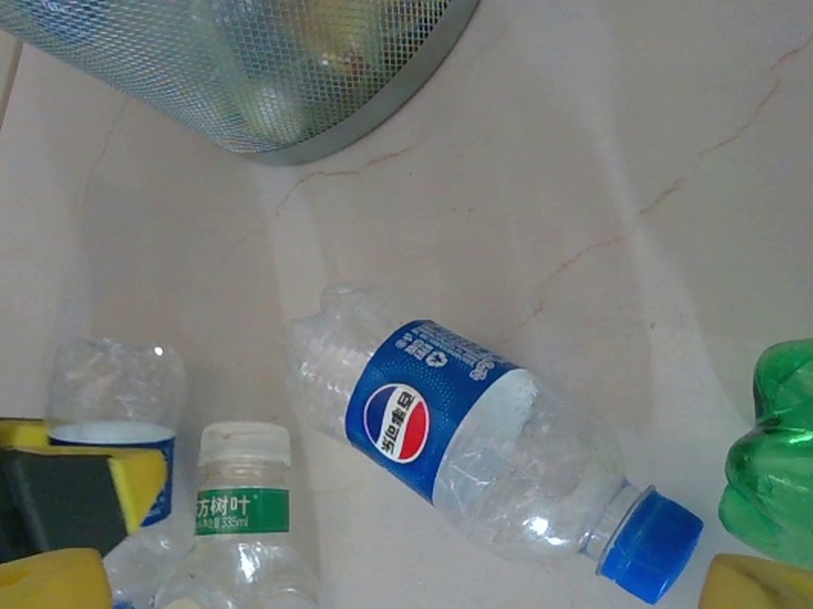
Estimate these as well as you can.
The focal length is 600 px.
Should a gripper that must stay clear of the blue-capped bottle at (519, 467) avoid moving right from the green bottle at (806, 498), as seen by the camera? No
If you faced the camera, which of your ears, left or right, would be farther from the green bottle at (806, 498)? Right
